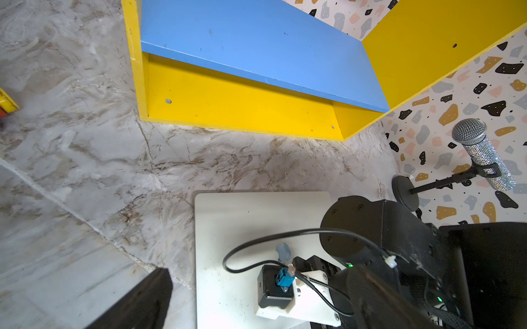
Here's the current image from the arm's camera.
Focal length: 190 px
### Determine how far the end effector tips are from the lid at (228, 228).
About 0.225 metres.

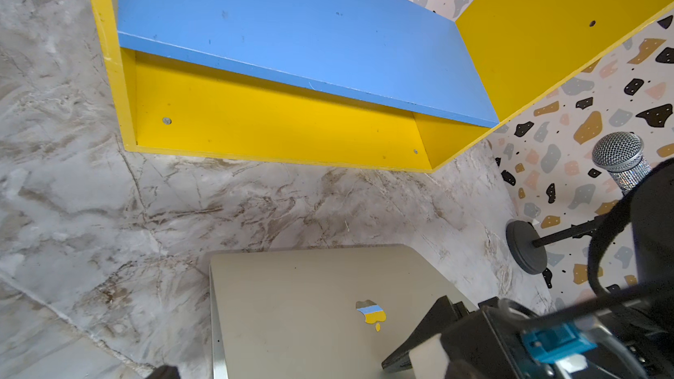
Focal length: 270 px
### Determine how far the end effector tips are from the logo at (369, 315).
About 0.188 metres.

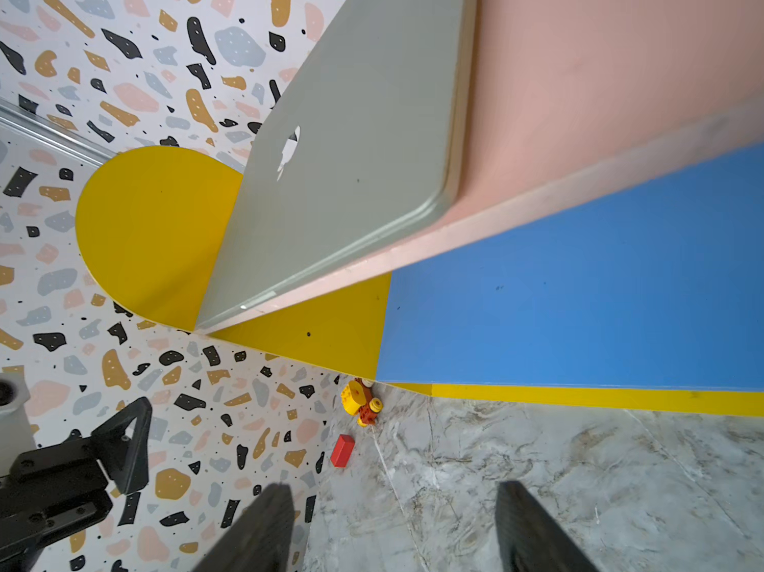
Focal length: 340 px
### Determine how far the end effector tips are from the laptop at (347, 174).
About 0.119 metres.

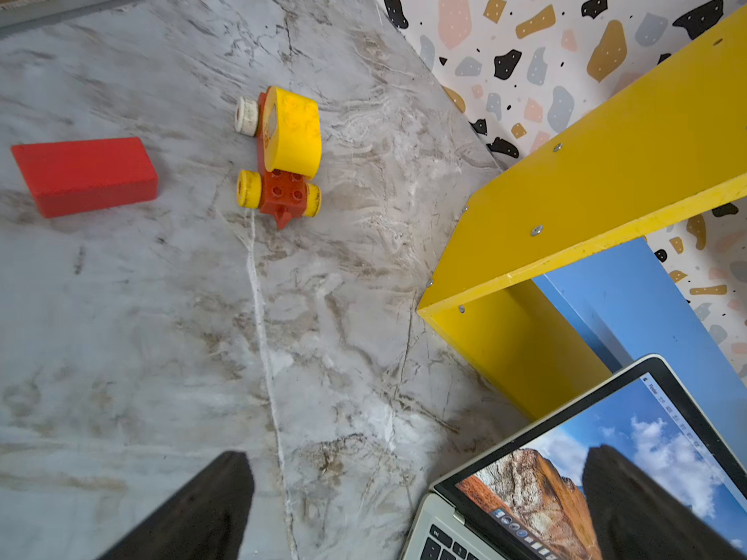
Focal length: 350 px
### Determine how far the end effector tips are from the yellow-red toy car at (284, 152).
About 0.221 metres.

